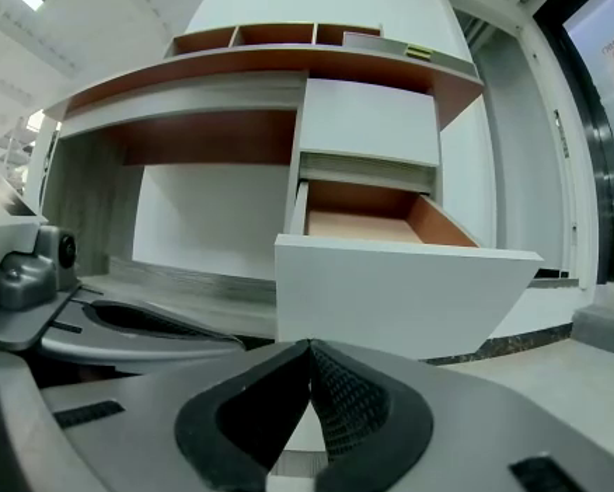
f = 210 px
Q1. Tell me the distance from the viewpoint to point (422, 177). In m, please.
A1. 0.28 meters

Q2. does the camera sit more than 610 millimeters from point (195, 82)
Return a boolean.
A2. false

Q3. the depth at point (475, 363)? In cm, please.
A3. 66 centimeters

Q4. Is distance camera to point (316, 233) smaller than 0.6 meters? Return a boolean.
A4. true

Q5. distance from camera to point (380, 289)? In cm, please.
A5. 13 centimeters

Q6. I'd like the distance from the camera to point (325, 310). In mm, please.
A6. 137 millimeters

